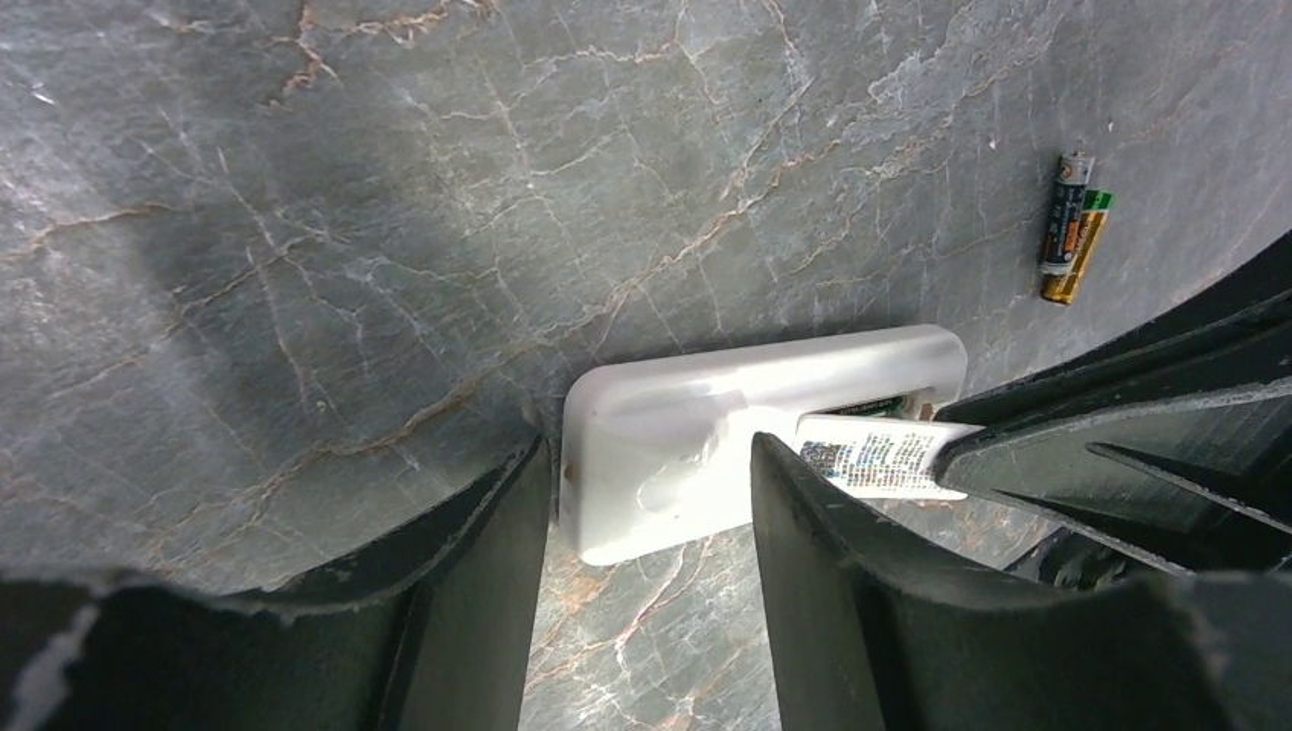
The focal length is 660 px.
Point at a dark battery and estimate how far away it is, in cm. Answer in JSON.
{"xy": [1074, 163], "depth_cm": 22.2}
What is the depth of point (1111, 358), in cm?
16.4
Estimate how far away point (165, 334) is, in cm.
10.4
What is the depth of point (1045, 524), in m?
0.346
